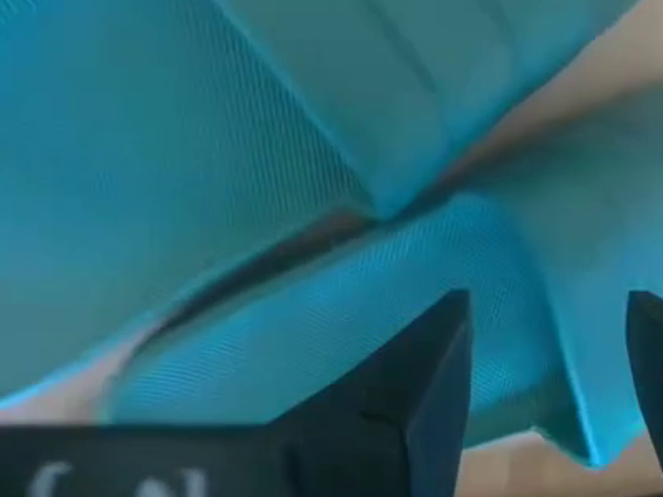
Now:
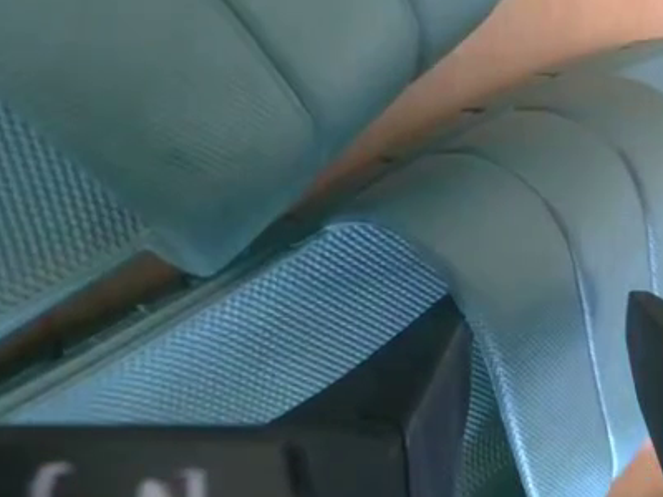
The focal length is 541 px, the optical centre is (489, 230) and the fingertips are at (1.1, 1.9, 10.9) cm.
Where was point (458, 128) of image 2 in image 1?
[557, 132]
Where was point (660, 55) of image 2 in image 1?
out of view
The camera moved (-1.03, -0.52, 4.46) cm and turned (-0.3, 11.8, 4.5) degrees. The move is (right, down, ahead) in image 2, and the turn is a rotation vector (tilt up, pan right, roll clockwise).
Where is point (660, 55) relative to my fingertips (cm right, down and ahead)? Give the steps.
Match in image 1: out of view, so can't triangulate
Depth: about 14.8 cm
Right of the camera = (x - centre x) * depth / focal length = (660 - 489) * 14.8 / 541 = 4.7 cm
Down from the camera = (y - centre y) * depth / focal length = (55 - 230) * 14.8 / 541 = -4.8 cm
Offset = (right, down, depth) - fingertips = (4.7, -4.8, 14.8) - (1.1, 1.9, 10.9) = (3.6, -6.7, 3.9) cm
Would the fingertips close on that exact spot? no
